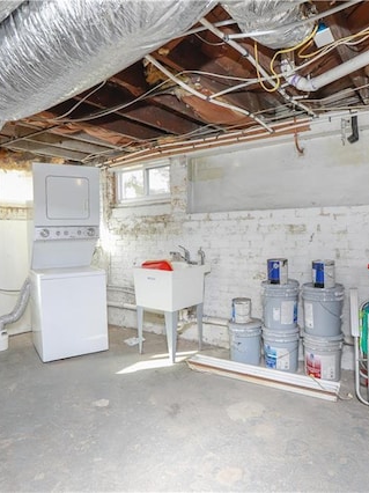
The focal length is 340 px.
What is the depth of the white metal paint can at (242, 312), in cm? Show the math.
Edge pixels: (241, 297), (241, 324)
Actual span ≈ 24.7 cm
Span in pixels = 324 - 297 = 27 px
Distance from the camera = focal length * actual span / span in pixels = 340 * 24.7 / 27 = 311.0 cm
